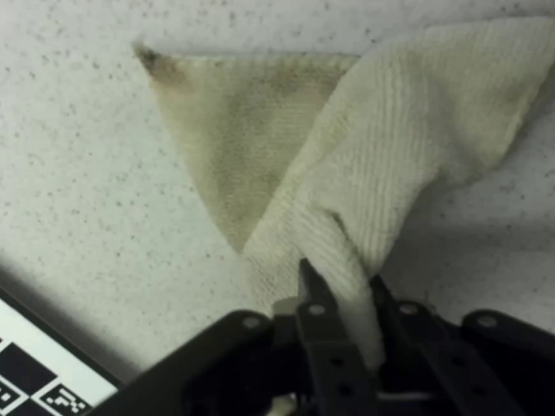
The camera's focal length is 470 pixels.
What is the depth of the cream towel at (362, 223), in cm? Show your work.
Actual size ≈ 10.2 cm
Opposite edges: (352, 55), (372, 366)
Size in the image = sqrt((372 - 352)^2 + (366 - 55)^2) = 312 px
Distance = focal length * actual size / size in the image = 470 * 10.2 / 312 = 15.4 cm
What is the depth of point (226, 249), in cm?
21.1
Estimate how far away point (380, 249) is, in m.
0.151
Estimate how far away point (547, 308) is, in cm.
20.4
